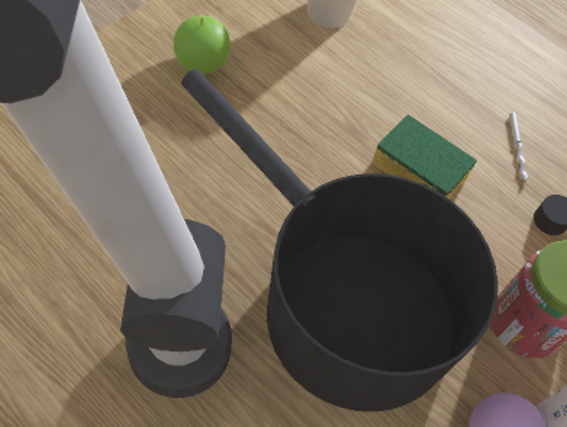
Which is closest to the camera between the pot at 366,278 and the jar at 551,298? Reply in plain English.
The pot at 366,278 and the jar at 551,298 differ in depth, and the closer of them is the jar.
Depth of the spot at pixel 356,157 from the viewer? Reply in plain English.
Measured from the camera, the spot at pixel 356,157 is 82.7 centimetres away.
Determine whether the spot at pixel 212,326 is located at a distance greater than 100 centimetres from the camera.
no
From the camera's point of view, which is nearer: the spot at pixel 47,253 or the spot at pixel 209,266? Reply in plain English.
Between the spot at pixel 47,253 and the spot at pixel 209,266, the one that comes first in depth is the spot at pixel 209,266.
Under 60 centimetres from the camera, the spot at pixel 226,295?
no
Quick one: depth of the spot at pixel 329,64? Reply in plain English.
The camera is separated from the spot at pixel 329,64 by 90.1 centimetres.
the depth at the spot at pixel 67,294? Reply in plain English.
The distance between the lens and the spot at pixel 67,294 is 70.0 centimetres.
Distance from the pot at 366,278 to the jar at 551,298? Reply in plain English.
Between the jar at 551,298 and the pot at 366,278, the distance is 18.9 centimetres.
